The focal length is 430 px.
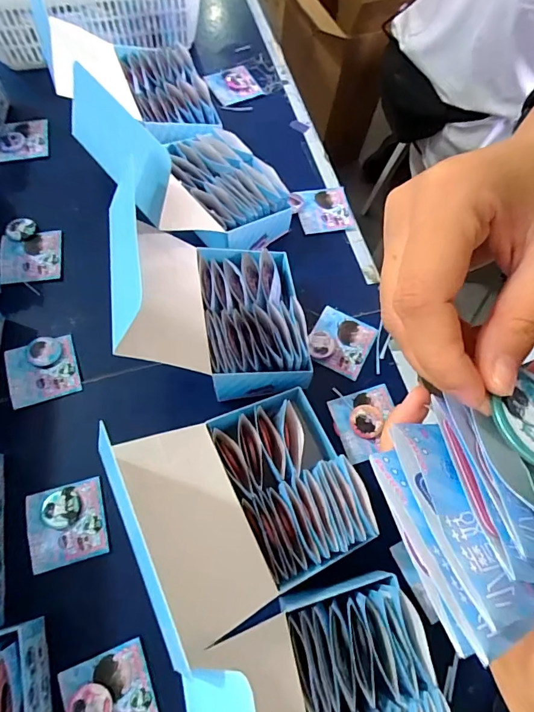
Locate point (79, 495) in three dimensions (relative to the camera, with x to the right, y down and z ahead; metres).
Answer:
(-0.176, 0.131, 0.405)

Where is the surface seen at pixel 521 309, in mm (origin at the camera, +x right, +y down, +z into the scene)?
(81, -15, 137)

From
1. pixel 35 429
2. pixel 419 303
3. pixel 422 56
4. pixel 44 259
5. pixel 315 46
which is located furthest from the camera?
pixel 315 46

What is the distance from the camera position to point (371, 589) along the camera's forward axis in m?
0.350

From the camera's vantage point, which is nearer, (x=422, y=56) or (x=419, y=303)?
(x=419, y=303)

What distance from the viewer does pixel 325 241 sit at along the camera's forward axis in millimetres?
548

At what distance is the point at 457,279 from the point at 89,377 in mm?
415

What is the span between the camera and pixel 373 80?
1279mm

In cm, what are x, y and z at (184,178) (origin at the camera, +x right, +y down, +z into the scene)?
(-9.4, -20.0, 48.6)

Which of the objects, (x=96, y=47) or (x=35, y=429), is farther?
(x=96, y=47)

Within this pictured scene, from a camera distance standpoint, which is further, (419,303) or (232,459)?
(232,459)

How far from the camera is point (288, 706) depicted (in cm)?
29.7

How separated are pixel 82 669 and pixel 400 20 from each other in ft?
3.626

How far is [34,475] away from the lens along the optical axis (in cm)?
43.1

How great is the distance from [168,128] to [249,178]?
123mm

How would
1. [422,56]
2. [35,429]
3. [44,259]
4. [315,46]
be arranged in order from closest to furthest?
[35,429] → [44,259] → [422,56] → [315,46]

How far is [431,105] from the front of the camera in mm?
826

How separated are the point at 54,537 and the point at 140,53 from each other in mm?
595

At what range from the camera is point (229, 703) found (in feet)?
0.705

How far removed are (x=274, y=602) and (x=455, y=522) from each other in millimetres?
228

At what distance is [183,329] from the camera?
0.378 meters

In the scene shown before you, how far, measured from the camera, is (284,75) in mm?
654

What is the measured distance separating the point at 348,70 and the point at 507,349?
137.2 cm
